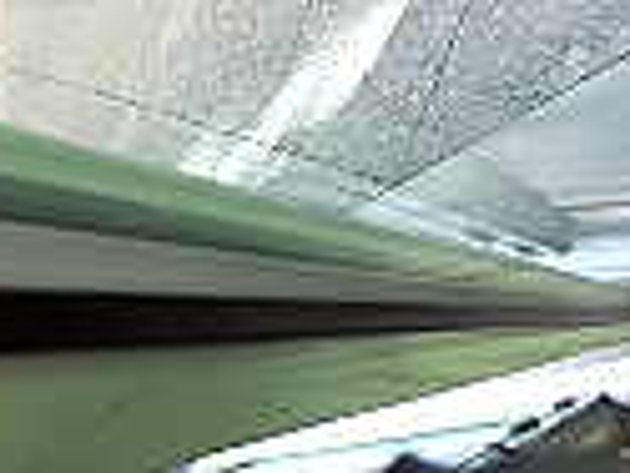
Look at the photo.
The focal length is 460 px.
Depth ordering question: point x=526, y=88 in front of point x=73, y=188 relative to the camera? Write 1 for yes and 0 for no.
0
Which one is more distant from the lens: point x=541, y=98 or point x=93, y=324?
point x=541, y=98
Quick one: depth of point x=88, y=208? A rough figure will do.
approx. 15 cm
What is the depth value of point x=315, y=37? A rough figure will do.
approx. 123 cm
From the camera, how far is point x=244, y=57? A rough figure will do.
approx. 138 cm
